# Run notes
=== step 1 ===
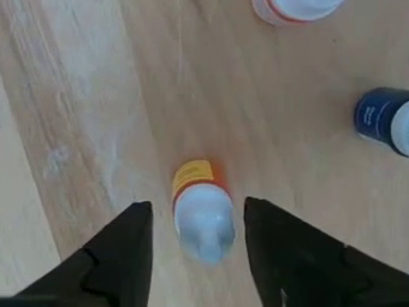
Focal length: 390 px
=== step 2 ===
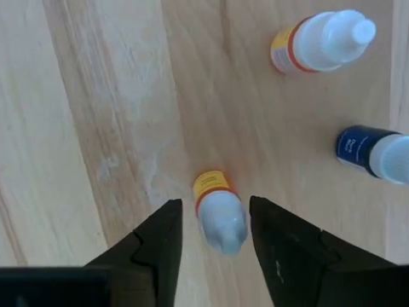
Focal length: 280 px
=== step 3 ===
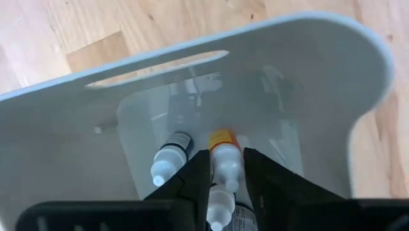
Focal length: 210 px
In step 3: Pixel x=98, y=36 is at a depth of 5.2 inches.
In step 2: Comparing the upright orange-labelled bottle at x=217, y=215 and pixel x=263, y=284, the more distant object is pixel x=263, y=284.
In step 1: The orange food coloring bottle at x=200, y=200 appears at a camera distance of 4.1 inches.
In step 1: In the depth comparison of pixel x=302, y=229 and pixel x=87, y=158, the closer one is pixel x=302, y=229.
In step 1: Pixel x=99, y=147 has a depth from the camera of 5.1 inches.
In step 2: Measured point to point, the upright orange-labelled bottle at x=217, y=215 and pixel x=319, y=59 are 2.2 inches apart.
